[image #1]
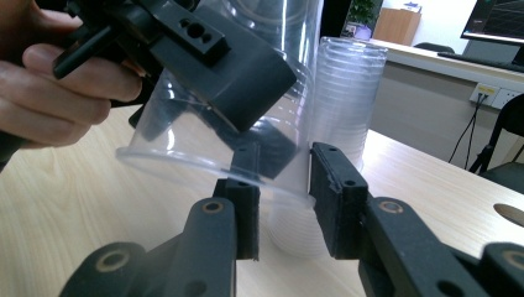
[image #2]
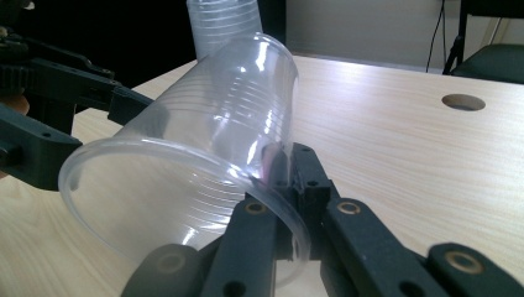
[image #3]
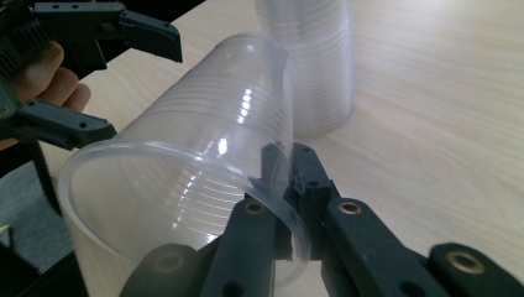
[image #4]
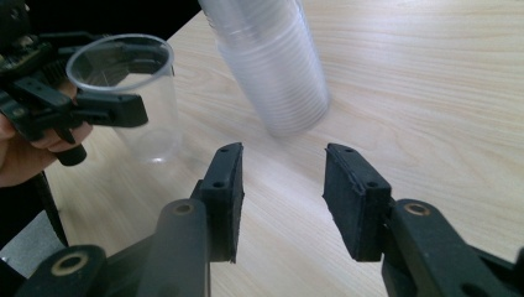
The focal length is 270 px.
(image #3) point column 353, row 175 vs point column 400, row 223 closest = point column 400, row 223
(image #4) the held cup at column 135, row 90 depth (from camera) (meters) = 0.17
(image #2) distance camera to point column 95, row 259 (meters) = 0.24
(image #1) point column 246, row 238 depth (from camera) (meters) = 0.08
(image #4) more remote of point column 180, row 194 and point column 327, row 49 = point column 327, row 49
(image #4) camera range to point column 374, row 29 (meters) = 0.29
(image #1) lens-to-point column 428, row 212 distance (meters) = 0.34
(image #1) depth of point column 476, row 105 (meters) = 1.19
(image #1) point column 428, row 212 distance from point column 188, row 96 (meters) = 0.35
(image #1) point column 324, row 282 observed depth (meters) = 0.23
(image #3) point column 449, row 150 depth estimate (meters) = 0.20
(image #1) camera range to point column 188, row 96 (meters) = 0.09
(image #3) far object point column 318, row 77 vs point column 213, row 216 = point column 318, row 77
